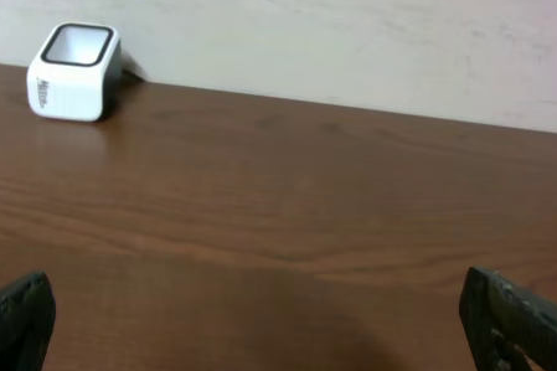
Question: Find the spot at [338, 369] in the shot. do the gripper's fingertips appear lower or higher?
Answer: higher

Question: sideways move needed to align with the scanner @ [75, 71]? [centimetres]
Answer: left 20.1 cm

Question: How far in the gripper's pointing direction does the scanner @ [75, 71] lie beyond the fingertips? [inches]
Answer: 14.9 in

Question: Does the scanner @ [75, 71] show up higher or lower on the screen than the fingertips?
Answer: higher

